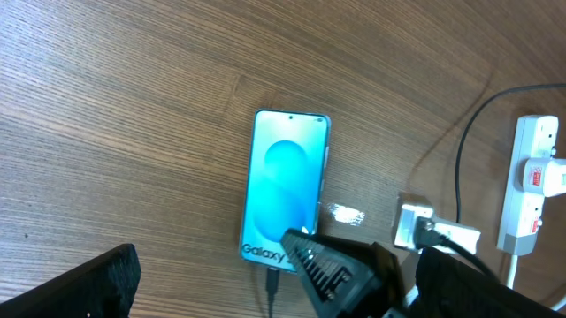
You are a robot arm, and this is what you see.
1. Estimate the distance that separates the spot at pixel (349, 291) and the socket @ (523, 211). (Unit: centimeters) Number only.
34.5
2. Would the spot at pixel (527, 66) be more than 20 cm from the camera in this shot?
yes
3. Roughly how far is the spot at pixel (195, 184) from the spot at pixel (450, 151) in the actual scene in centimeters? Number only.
31.6
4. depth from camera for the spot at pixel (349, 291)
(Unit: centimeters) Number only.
22.3
